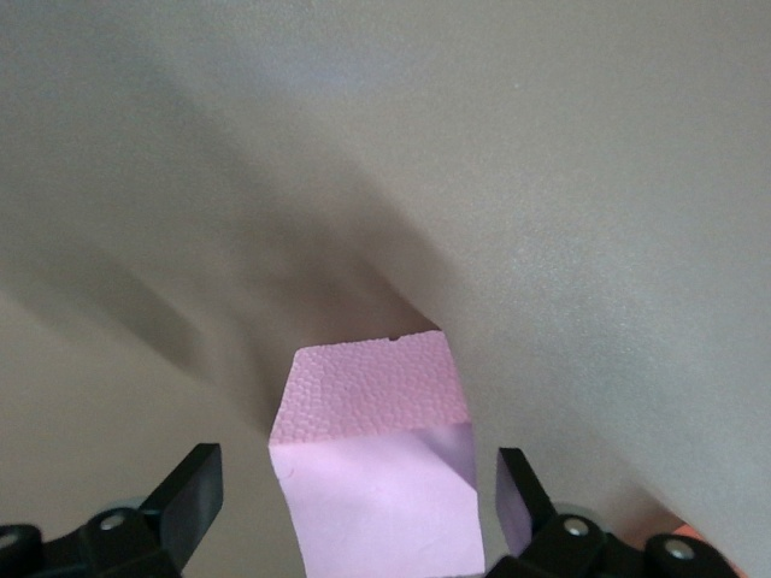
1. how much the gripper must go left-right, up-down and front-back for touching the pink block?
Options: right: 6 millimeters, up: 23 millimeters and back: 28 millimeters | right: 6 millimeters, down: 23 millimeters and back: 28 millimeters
right: 6 millimeters, up: 23 millimeters and back: 28 millimeters
